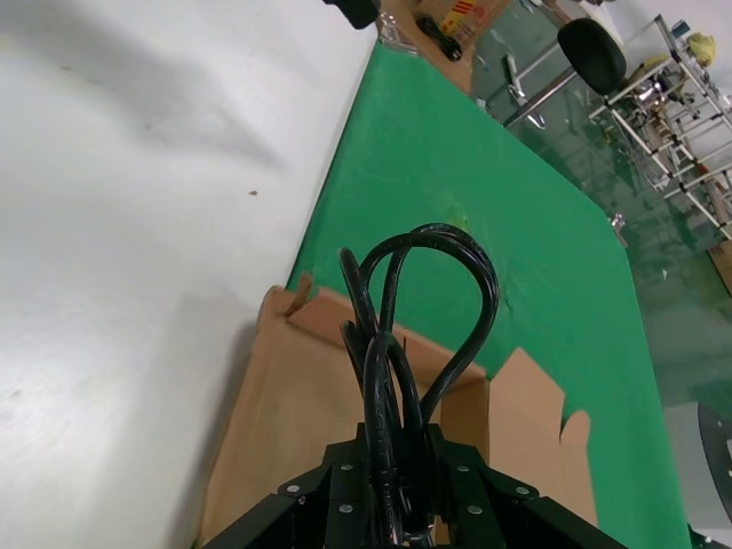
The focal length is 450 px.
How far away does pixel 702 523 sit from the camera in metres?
1.710

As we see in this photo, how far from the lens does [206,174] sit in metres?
0.377

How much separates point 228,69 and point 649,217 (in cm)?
418.1

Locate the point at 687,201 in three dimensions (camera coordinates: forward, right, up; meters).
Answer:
(4.601, 3.316, 0.782)

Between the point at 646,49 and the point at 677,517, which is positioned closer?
the point at 677,517

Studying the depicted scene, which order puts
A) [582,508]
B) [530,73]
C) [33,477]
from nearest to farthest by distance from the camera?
[33,477] < [582,508] < [530,73]

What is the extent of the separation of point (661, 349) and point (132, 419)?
130.02 inches

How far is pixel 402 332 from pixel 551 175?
0.575 metres

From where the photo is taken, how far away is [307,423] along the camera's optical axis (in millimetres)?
327

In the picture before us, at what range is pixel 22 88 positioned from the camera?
31.9cm

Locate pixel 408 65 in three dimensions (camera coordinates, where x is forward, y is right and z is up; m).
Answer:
(0.649, 0.059, 0.307)

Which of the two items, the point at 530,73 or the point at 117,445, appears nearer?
the point at 117,445

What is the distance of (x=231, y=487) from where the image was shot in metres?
0.278

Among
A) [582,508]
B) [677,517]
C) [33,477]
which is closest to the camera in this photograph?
[33,477]

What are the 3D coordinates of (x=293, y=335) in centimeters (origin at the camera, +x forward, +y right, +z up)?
(34.9, -5.8, -4.6)

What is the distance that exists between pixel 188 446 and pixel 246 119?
29.8cm

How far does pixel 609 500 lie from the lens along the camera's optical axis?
1.664 ft

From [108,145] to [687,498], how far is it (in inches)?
89.66

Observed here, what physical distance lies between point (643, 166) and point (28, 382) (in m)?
5.080

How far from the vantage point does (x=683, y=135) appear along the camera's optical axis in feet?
13.454

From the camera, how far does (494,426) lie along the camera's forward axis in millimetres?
374

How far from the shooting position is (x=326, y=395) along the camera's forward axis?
346mm

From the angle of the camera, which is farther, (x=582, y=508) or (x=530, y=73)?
(x=530, y=73)
